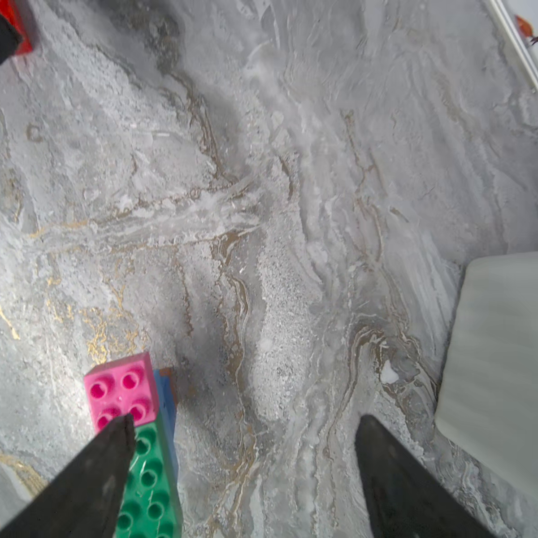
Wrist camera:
If you slide a sheet of paper up over the printed photo from its bottom edge, which of the pink square brick at <120, 382> or the green lego brick at <149, 514> gets hidden first?
Answer:
The green lego brick
If the pink square brick at <120, 382> slid straight away from the gripper, which way would it move across this image, left or right?
Answer:
Left
Would turning the camera left reduce the error in centring the pink square brick at <120, 382>?
Answer:
Yes
Which half of the photo would you search to find the green lego brick at <149, 514>, left or right?
Answer:
Left
